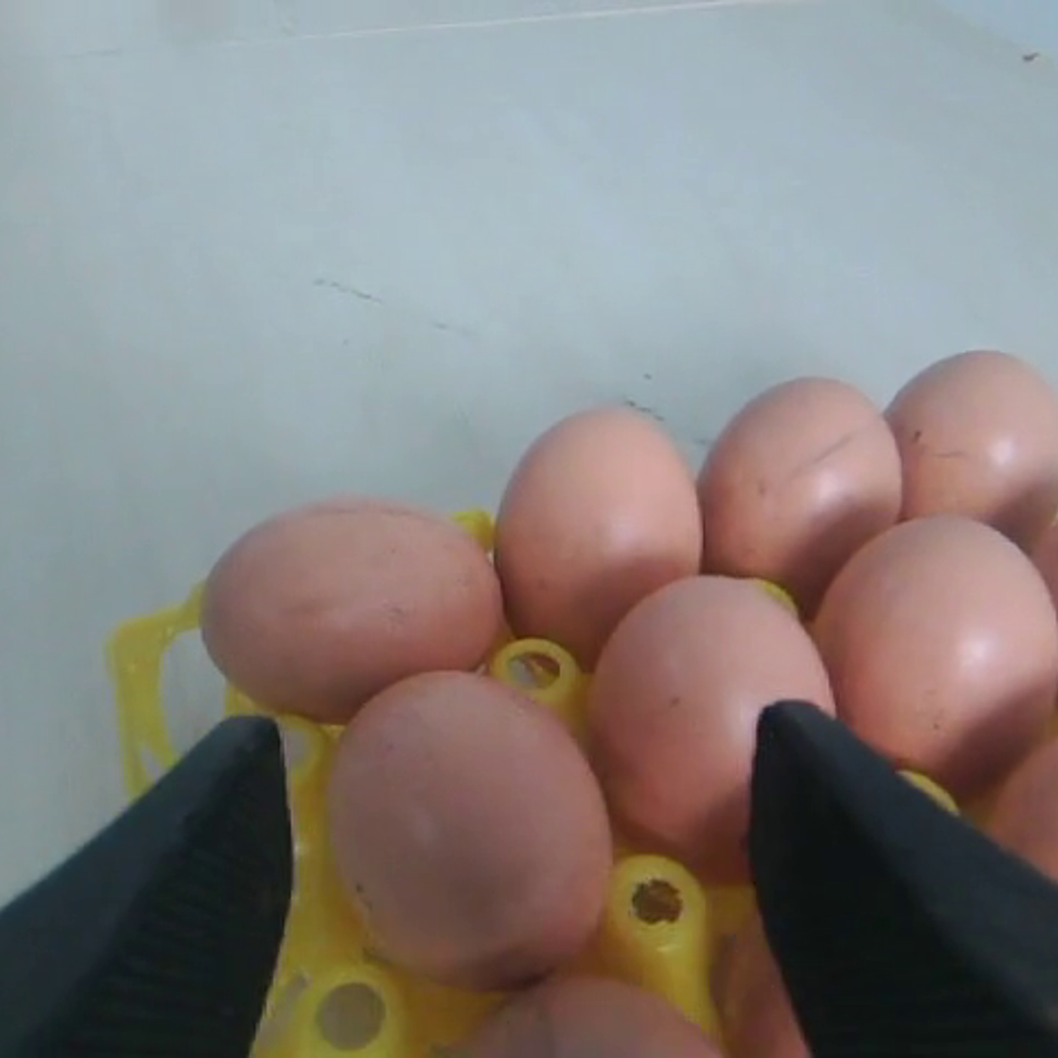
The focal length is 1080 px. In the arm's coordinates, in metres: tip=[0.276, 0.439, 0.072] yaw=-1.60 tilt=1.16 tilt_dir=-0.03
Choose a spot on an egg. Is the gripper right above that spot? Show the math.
Egg: at (463, 827)
Where the gripper would land: (501, 962)
Error right in the picture ≈ -0.006 m
Error up in the picture ≈ 0.015 m
Picture right, in the arm's axes = (cos(yaw), sin(yaw)) = (cos(-1.60), sin(-1.60)) = (-0.029, -1.000)
Picture up, in the arm's axes = (-sin(yaw), cos(yaw)) = (1.000, -0.029)
Move = error right × picture right + error up × picture up = -0.006 × (-0.029, -1.000) + 0.015 × (1.000, -0.029) = (0.015, 0.006) m
Goal = tip + move = (0.276, 0.439) + (0.015, 0.006) = (0.291, 0.445) m
Distance to move = √(0.015² + 0.006²) = 0.016 m
Lined up (within 0.02 m)? 0.016 < 0.02, so yes
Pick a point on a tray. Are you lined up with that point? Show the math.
Tray: at (157, 662)
Where the gripper would land: (501, 962)
Error right in the picture ≈ -0.068 m
Error up in the picture ≈ 0.069 m
Picture right, in the arm's axes = (cos(yaw), sin(yaw)) = (cos(-1.60), sin(-1.60)) = (-0.029, -1.000)
Picture up, in the arm's axes = (-sin(yaw), cos(yaw)) = (1.000, -0.029)
Move = error right × picture right + error up × picture up = -0.068 × (-0.029, -1.000) + 0.069 × (1.000, -0.029) = (0.071, 0.066) m
Goal = tip + move = (0.276, 0.439) + (0.071, 0.066) = (0.347, 0.505) m
Distance to move = √(0.071² + 0.066²) = 0.097 m
Lined up (within 0.02 m)? 0.097 ≥ 0.02, so no
